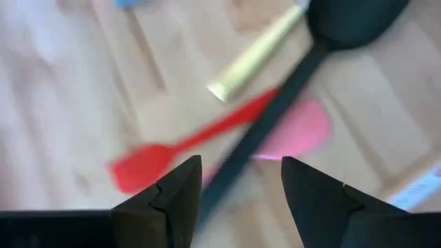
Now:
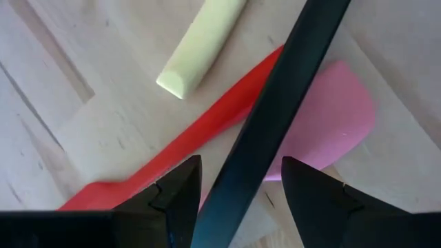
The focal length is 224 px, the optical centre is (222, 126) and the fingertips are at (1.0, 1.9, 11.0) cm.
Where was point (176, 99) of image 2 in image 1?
[218, 101]
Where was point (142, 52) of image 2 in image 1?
[202, 69]
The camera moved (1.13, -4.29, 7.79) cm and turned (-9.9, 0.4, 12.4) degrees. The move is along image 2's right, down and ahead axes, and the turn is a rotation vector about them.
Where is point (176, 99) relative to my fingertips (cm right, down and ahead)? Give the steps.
Same point in image 1: (218, 101)
Lens distortion: small
Without the rotation = (218, 101) rotated by (9.9, -0.4, -12.4) degrees = (207, 63)
Shift in y = 63 − 99 = -36 px
Pixels from centre = 63 − 126 = -63 px
Depth = (focal length × move down − pixels from centre × move ahead) / shift = (224 × (-4.29) − (-63) × 7.79) / (-36) = (-960.96 − (-490.77)) / (-36) = -470.19 / (-36) = 13.1 cm
Right of the camera = (x − centre x) × depth / focal length = (176 − 222) × 13.1 / 224 = -2.7 cm
Down from the camera = (y − centre y) × depth / focal length = (99 − 126) × 13.1 / 224 = -1.6 cm
Offset = (right, down, depth) − fingertips = (-2.7, -1.6, 13.1) − (1.0, 1.9, 11.0) = (-3.7, -3.5, 2.1) cm
Is that point where the fingertips would close? no
